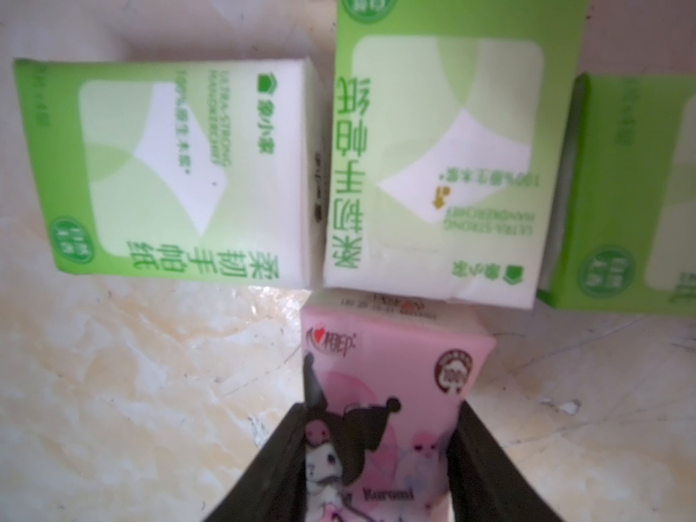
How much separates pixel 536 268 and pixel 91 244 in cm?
11.2

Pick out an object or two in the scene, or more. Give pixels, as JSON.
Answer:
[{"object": "pink pocket tissue packet", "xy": [396, 361]}]

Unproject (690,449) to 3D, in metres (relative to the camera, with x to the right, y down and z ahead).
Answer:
(0.123, 0.063, 0.094)

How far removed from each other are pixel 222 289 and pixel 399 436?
3.02 inches

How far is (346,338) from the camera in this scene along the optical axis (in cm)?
6.9

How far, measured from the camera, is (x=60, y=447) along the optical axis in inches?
5.55

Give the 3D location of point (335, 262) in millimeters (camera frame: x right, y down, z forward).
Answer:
(-3, 0, 72)

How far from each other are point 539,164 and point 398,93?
34 millimetres

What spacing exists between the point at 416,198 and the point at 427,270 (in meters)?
0.016

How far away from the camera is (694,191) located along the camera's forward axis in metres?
0.056

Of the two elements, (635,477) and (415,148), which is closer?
(415,148)

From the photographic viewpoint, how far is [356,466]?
0.248 feet

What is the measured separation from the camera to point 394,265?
0.228 ft

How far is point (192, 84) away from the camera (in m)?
0.069

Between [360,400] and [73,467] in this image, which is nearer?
[360,400]

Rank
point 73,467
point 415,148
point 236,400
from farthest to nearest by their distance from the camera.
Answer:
point 73,467 > point 236,400 > point 415,148

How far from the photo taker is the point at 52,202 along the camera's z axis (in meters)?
0.081

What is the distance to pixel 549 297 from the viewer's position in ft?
0.228
